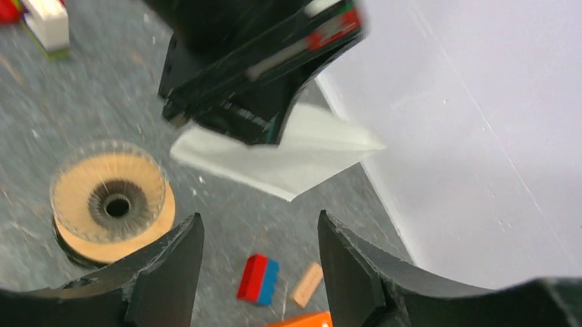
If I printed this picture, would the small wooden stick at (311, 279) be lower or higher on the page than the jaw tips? Lower
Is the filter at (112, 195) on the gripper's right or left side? left
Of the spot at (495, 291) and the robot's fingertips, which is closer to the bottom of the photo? The spot at (495, 291)
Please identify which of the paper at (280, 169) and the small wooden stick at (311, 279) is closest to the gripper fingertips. paper
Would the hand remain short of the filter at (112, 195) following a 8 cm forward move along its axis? Yes
